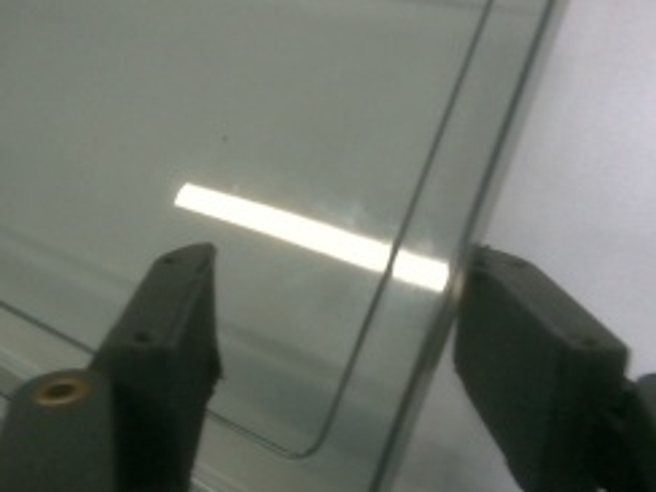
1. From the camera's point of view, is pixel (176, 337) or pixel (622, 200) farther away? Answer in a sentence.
It's pixel (622, 200).
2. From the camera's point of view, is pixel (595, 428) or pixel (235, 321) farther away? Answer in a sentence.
It's pixel (235, 321).
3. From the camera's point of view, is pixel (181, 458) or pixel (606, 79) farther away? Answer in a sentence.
It's pixel (606, 79).
